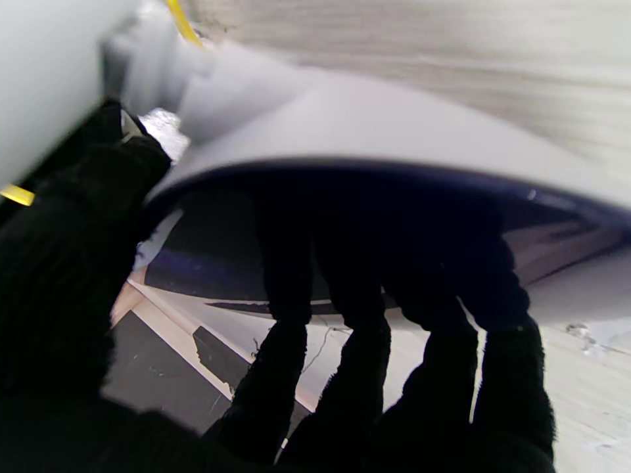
Query: What depth would a depth sensor at the camera report for pixel (x=570, y=395)?
(A) 27.1 in
(B) 3.4 in
(C) 6.8 in
(D) 13.5 in
Result: (C)
Query: What's the z-distance of pixel (x=196, y=369) from the camera?
(A) 5.2 in
(B) 11.2 in
(C) 24.1 in
Result: (C)
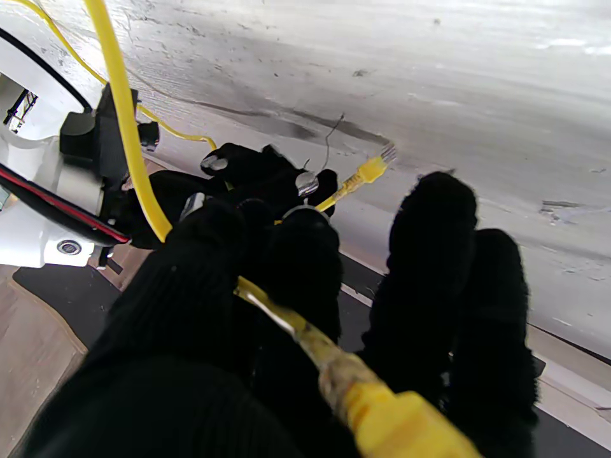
Query: What depth would a depth sensor at the camera report for pixel (x=512, y=191)?
(A) 5.0 in
(B) 8.0 in
(C) 12.8 in
Result: (B)
Query: What's the z-distance of pixel (x=119, y=232) from the camera?
(A) 11.5 in
(B) 7.9 in
(C) 16.8 in
Result: (B)
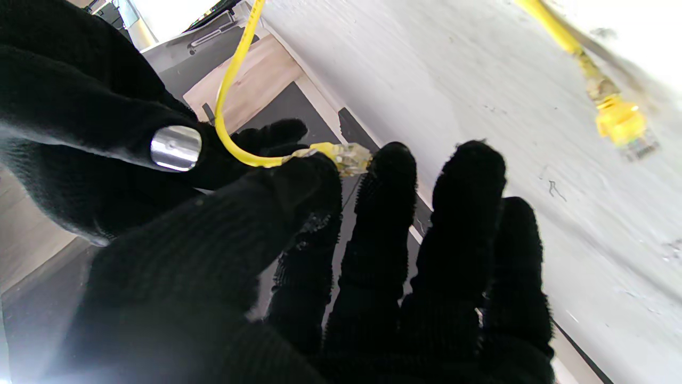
Query: What depth would a depth sensor at the camera report for pixel (x=362, y=130)?
(A) 56.5 in
(B) 25.7 in
Result: (B)
Query: What's the z-distance of pixel (x=394, y=78) from the camera?
(A) 12.5 in
(B) 5.7 in
(C) 2.6 in
Result: (A)
